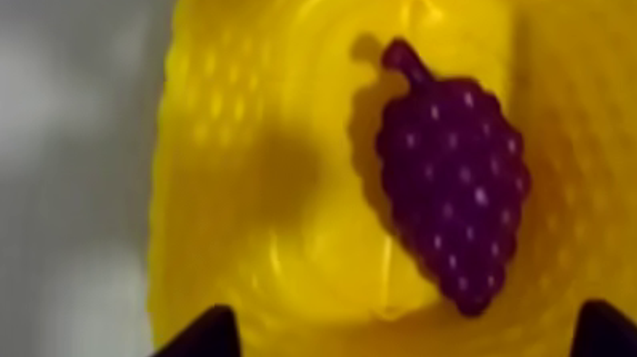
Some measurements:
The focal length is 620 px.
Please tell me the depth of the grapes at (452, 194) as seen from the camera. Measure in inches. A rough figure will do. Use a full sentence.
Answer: Looking through the camera, the grapes at (452, 194) is about 10 in away.
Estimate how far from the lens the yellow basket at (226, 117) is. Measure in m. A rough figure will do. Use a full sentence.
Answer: The yellow basket at (226, 117) sits 0.27 m from the camera.
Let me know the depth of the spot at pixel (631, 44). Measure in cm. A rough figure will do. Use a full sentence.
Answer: Seen from the camera, the spot at pixel (631, 44) lies at a depth of 23 cm.
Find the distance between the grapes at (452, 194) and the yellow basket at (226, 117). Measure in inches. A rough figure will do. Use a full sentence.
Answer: Measured point to point, the grapes at (452, 194) and the yellow basket at (226, 117) are 4 in apart.
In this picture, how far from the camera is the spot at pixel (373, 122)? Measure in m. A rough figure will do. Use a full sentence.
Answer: Looking through the camera, the spot at pixel (373, 122) is about 0.32 m away.
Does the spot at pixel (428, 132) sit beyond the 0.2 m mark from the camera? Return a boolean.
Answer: True
